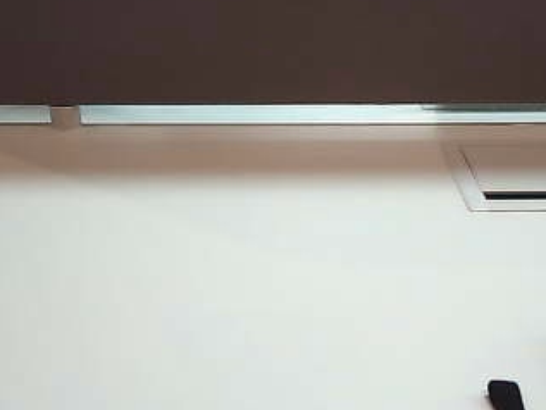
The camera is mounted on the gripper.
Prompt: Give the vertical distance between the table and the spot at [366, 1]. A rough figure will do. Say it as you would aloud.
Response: eleven centimetres

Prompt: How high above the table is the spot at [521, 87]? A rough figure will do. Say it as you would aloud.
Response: four centimetres

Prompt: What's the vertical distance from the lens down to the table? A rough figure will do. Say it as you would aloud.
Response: twenty-four centimetres

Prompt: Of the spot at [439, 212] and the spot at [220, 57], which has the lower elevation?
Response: the spot at [439, 212]

